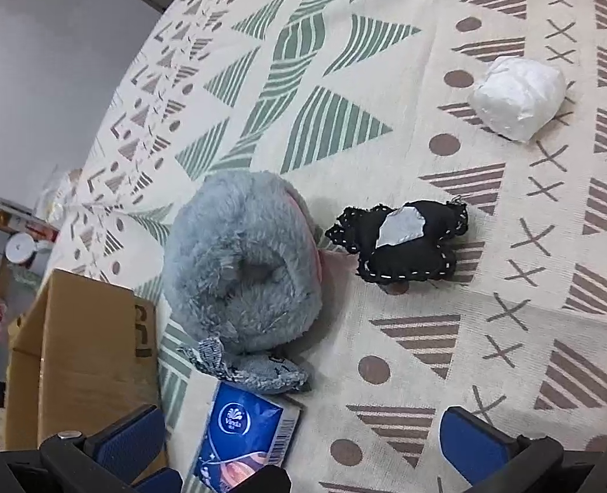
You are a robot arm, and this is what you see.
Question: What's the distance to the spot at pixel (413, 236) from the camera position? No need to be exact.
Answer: 0.19 m or so.

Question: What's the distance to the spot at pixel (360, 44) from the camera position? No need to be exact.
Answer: 0.29 m or so.

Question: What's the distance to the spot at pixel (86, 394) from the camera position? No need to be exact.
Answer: 0.25 m or so.

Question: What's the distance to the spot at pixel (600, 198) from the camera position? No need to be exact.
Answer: 0.17 m or so.

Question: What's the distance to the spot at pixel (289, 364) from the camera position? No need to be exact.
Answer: 0.22 m or so.

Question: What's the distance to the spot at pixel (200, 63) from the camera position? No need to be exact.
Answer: 0.45 m or so.

